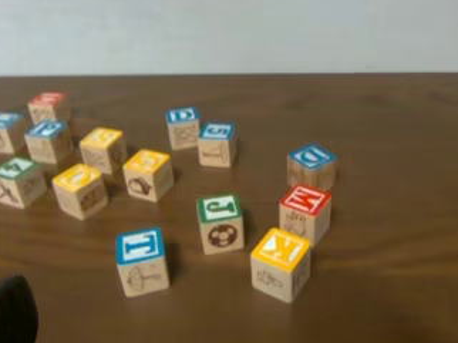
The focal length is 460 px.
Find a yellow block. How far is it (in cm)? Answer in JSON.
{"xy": [280, 251], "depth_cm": 29.8}
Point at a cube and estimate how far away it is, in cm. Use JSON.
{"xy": [221, 217], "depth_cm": 32.9}
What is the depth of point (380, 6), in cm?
56.3
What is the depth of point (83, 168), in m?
0.385
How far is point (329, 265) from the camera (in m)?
0.326
